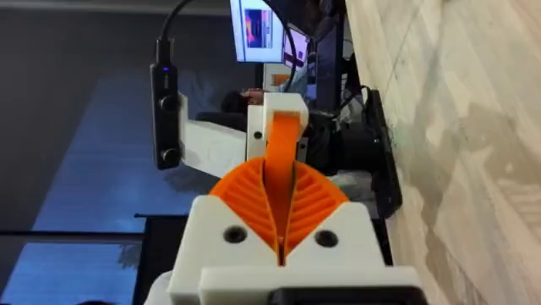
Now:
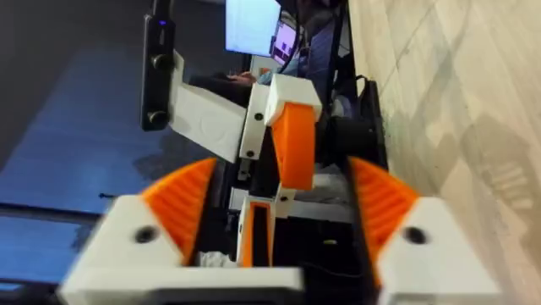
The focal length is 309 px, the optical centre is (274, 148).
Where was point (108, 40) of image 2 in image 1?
[127, 66]
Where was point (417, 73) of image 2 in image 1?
[413, 81]
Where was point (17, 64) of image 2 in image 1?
[48, 101]
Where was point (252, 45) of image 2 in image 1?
[262, 53]
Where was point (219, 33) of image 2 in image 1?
[228, 45]
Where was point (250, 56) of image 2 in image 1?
[262, 65]
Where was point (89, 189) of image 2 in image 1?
[124, 209]
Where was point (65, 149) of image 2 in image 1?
[99, 175]
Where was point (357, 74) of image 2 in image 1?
[360, 82]
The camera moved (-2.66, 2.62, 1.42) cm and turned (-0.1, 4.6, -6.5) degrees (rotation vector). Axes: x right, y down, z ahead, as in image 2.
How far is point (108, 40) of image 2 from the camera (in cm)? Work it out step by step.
Same point in image 1: (127, 66)
Lens distortion: small
With the camera's turn undone = (127, 66) rotated by (0.1, -4.6, 6.5) degrees = (106, 44)
Disparity in y = 44 - 40 = 4 px, too small to triangulate
Estimated depth ≈ 222.7 cm
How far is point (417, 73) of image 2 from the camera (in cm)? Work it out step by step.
Same point in image 1: (413, 81)
Lens distortion: small
With the camera's turn undone = (413, 81) rotated by (0.1, -4.6, 6.5) degrees = (391, 97)
Disparity in x = 391 - 417 = -26 px
Pixels from centre = 391 - 274 = 117 px
Depth = (focal length * move right - pixels from centre * move ahead) / disparity = (309 * (-2.66) - 117 * 1.42) / (-26) = (-821.94 - 166.14) / (-26) = -988.08 / (-26) = 38.0 cm
